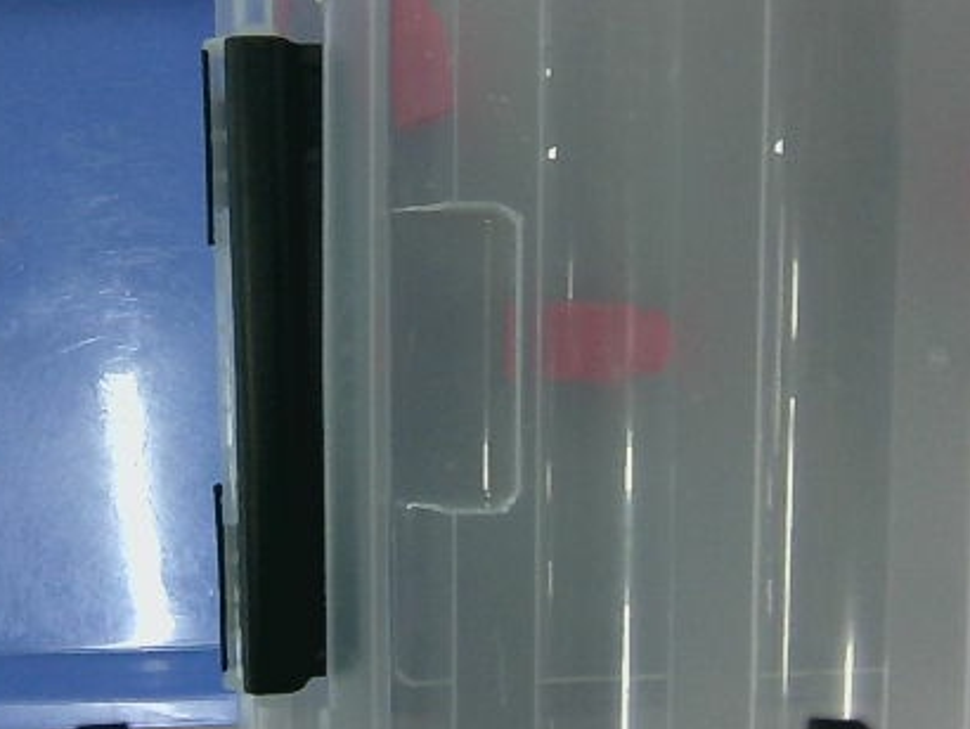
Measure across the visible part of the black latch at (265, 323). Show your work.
Physical size ≈ 17.7 cm
Endpoints: (263, 36), (268, 692)
Size in pixels = √((268 − 263)² + (692 − 36)²) = 656 px
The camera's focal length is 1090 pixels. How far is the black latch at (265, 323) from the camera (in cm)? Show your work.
Distance from the camera = focal length × physical size ÷ size in pixels = 1090 × 17.7 ÷ 656 = 29.4 cm
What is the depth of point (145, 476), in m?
0.469
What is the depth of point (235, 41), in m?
0.290
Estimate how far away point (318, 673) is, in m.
0.305
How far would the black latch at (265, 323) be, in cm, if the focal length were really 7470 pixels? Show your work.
Distance from the camera = focal length × physical size ÷ size in pixels = 7470 × 17.7 ÷ 656 = 201.6 cm
